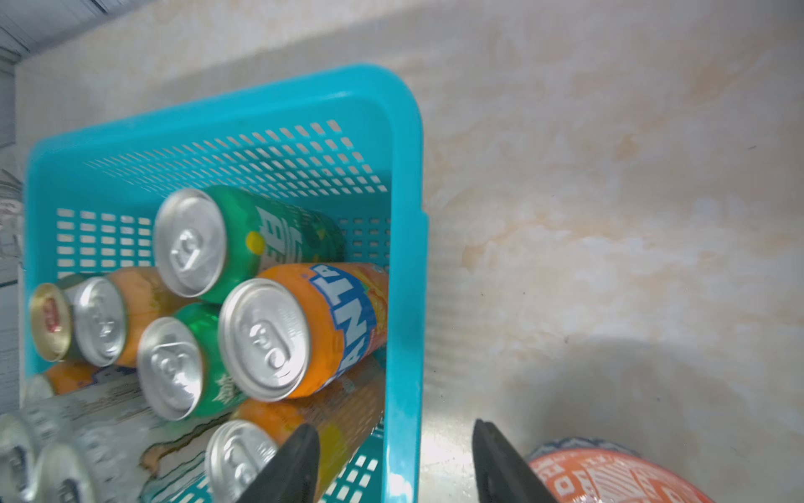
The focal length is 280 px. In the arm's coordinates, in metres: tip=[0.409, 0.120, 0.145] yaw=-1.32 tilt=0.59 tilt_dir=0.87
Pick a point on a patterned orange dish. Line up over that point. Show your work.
Patterned orange dish: pixel (609, 479)
Where the gripper would land: (417, 399)
Offset right in the picture: about 0.081 m
Offset up in the picture: about -0.044 m
Picture right, in the arm's axes = (cos(yaw), sin(yaw)) = (cos(-1.32), sin(-1.32)) = (0.248, -0.969)
Picture up, in the arm's axes = (-sin(yaw), cos(yaw)) = (0.969, 0.248)
Move = offset right * picture right + offset up * picture up = 0.081 * (0.248, -0.969) + (-0.044) * (0.969, 0.248) = (-0.023, -0.089) m
Target = tip + move = (0.409, 0.120) + (-0.023, -0.089) = (0.386, 0.031) m
Length of the move = sqrt((-0.023)^2 + (-0.089)^2) = 0.092 m
Lined up to begin with (within 0.02 m)? 0.092 >= 0.02, so no
